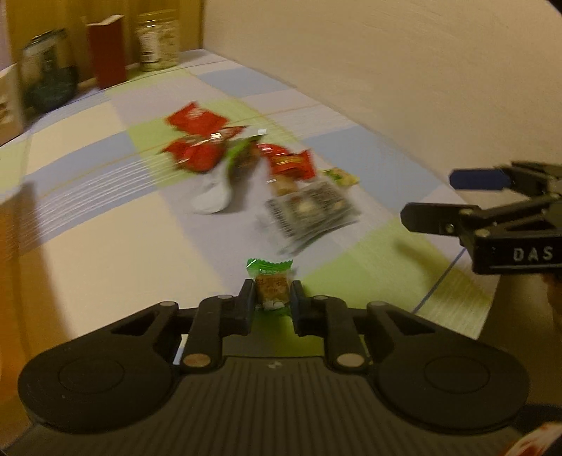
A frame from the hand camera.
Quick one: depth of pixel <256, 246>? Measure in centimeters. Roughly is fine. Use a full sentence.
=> Along the camera's viewing axis, pixel <256, 246> is 20 centimeters out.
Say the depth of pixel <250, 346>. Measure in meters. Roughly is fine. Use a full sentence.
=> From the viewpoint of this photo, pixel <250, 346> is 0.15 meters away.
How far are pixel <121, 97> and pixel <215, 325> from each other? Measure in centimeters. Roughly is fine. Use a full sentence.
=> Taking depth into account, pixel <121, 97> and pixel <215, 325> are 46 centimeters apart.
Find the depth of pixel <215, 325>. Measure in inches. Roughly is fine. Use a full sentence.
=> From where the picture was taken, pixel <215, 325> is about 3 inches away.
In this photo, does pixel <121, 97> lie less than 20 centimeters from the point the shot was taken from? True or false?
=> false
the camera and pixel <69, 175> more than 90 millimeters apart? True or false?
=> true
